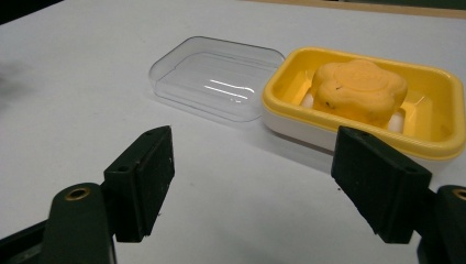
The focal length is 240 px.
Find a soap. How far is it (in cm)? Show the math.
Location: (358, 90)
Edge pixels: (314, 76), (401, 102)
Size in the image = √((401 − 314)² + (102 − 76)²) = 91 px
Real size ≈ 6.2 cm
Distance from the camera = focal length × real size / size in the image = 240 × 6.2 / 91 = 16.4 cm
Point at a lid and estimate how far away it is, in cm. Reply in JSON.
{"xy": [213, 77], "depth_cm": 26.5}
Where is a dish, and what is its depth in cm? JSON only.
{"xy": [434, 149], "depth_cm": 13.4}
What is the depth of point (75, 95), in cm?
26.9
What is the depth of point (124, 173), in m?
0.063
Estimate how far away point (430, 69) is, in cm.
18.3
